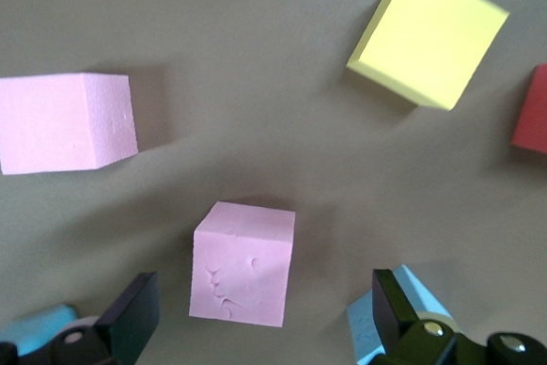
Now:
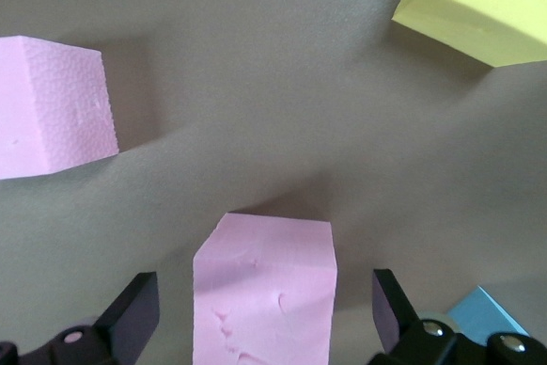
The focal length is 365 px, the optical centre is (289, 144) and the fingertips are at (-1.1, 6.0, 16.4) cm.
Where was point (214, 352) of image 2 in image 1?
[206, 297]
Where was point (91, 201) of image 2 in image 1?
[115, 188]
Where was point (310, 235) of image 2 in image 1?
[278, 220]
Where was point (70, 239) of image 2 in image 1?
[96, 216]
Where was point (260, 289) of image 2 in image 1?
[239, 255]
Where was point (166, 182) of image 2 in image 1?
[173, 176]
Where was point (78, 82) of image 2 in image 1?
[113, 101]
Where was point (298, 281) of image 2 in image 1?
[266, 251]
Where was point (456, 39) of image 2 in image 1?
[389, 86]
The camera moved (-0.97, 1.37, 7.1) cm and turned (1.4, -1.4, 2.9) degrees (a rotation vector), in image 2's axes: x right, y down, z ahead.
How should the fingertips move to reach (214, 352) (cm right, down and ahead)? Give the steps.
Same point in image 1: (206, 297)
Lens distortion: small
With the camera's turn undone = (206, 297) rotated by (-1.4, 1.4, -2.9) degrees = (223, 311)
Parallax in y = 311 - 352 = -41 px
Pixels from centre = 311 - 144 = 167 px
Depth = (focal length × move down - pixels from centre × move ahead) / parallax = (365 × 1.37 - 167 × 7.1) / (-41) = (500.05 - 1185.7) / (-41) = -685.65 / (-41) = 16.7 cm
Right of the camera = (x - centre x) × depth / focal length = (214 - 289) × 16.7 / 365 = -3.4 cm
Down from the camera = (y - centre y) × depth / focal length = (352 - 144) × 16.7 / 365 = 9.5 cm
Offset = (right, down, depth) - fingertips = (-3.4, 9.5, 16.7) - (-1.1, 6.0, 16.4) = (-2.3, 3.5, 0.3) cm
Between the fingers? no
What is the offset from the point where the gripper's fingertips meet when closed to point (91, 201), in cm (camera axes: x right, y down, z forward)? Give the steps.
Same point in image 1: (115, 188)
Lens distortion: small
With the camera's turn undone = (115, 188) rotated by (-1.4, 1.4, -2.9) degrees = (128, 205)
Parallax in x = 128 - 91 = 37 px
Pixels from centre = 128 - 289 = -161 px
Depth = (focal length × move right - pixels from centre × move ahead) / parallax = (365 × (-0.97) - (-161) × 7.1) / 37 = (-354.05 - (-1143.1)) / 37 = 789.05 / 37 = 21.3 cm
Right of the camera = (x - centre x) × depth / focal length = (91 - 289) × 21.3 / 365 = -11.6 cm
Down from the camera = (y - centre y) × depth / focal length = (201 - 144) × 21.3 / 365 = 3.3 cm
Offset = (right, down, depth) - fingertips = (-11.6, 3.3, 21.3) - (-1.1, 6.0, 16.4) = (-10.5, -2.7, 4.9) cm
Between the fingers? no
